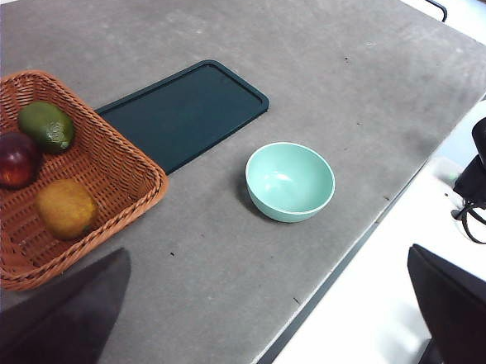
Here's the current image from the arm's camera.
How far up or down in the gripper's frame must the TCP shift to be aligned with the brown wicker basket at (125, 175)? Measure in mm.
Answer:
107 millimetres down
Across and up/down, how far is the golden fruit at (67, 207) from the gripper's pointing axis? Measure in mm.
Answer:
222 millimetres left and 115 millimetres down
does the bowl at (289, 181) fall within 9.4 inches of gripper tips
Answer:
Nope
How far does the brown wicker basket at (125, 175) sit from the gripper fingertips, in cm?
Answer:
40.1 centimetres
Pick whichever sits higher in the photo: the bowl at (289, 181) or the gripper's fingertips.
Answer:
The bowl at (289, 181)
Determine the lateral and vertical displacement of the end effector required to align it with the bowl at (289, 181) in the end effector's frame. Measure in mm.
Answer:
26 millimetres right and 139 millimetres down
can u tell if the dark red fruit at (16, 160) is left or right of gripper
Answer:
Left
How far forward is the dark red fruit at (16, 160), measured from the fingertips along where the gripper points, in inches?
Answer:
11.9 inches
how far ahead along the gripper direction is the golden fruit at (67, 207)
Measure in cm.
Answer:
26.3 centimetres
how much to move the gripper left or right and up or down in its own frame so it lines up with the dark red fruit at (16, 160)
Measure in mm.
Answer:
293 millimetres left and 75 millimetres down
